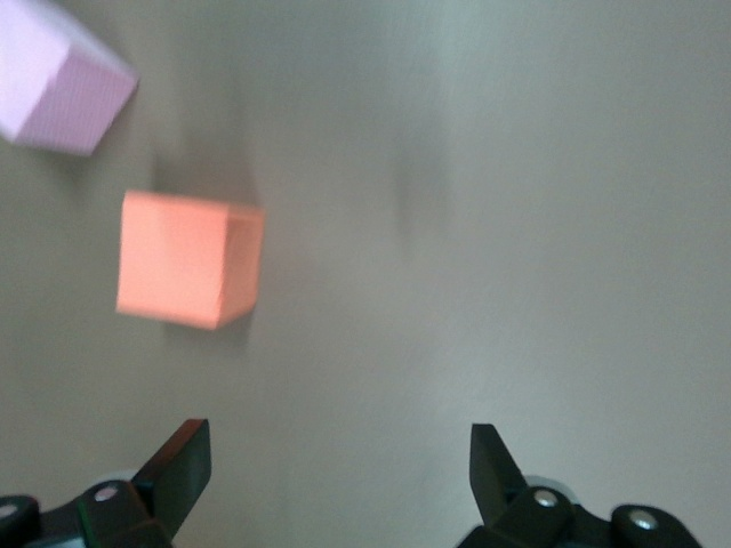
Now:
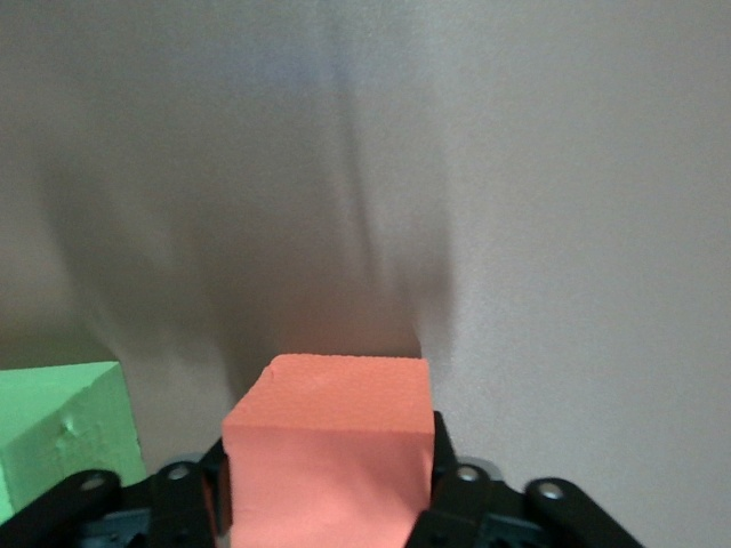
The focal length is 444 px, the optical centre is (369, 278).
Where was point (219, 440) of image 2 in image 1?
on the gripper
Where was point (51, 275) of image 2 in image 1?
out of view
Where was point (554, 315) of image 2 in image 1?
out of view
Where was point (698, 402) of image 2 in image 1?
out of view
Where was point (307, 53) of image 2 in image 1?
[387, 497]
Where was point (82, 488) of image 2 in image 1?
on the gripper
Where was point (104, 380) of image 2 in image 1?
out of view
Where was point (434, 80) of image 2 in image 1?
[449, 515]
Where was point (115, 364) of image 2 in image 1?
out of view
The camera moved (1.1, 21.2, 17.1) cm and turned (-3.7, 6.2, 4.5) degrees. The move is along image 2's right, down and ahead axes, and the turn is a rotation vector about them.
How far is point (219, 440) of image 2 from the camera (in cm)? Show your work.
In image 1: it moves with the camera, so can't triangulate
Depth by eye ≈ 13.2 cm
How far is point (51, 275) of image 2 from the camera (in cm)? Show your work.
In image 1: out of view, so can't triangulate
Depth by eye ≈ 16.5 cm
